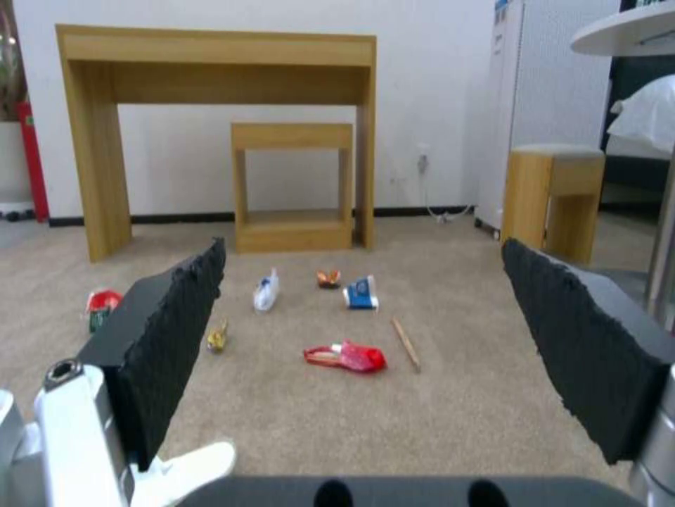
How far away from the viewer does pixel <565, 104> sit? 5.8 feet
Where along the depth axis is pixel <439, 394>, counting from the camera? 2.7 feet
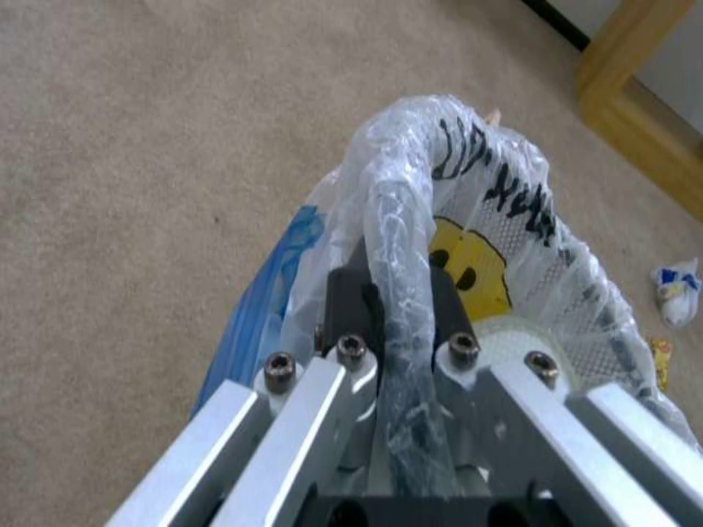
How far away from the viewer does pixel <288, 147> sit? 1.8 feet
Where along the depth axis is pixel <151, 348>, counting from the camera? 1.2 feet
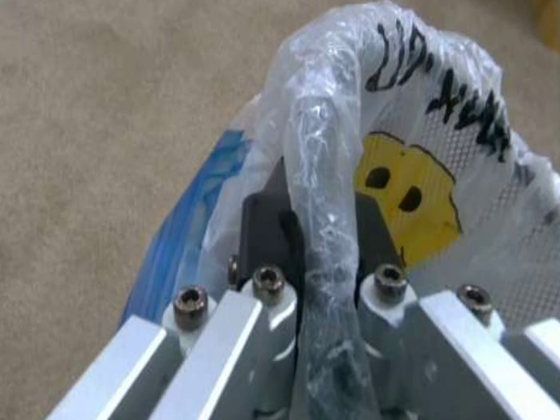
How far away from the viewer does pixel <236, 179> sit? 0.5 feet
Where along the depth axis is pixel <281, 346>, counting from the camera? 0.3 feet
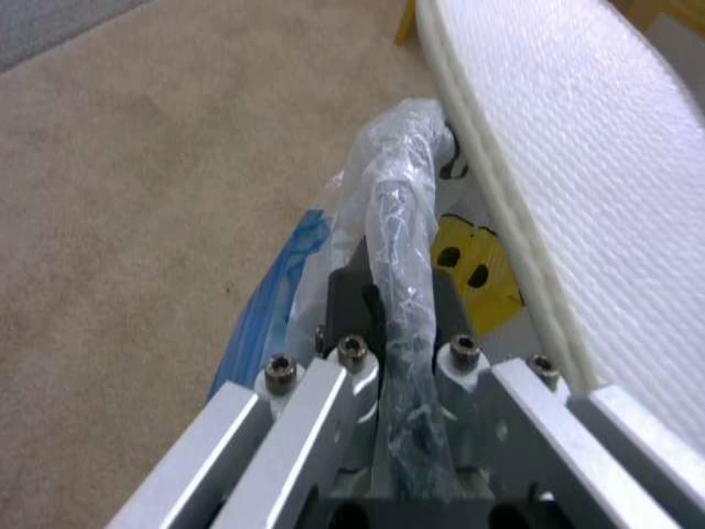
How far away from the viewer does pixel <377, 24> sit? 4.0 feet
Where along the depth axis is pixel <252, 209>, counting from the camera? 2.0 feet
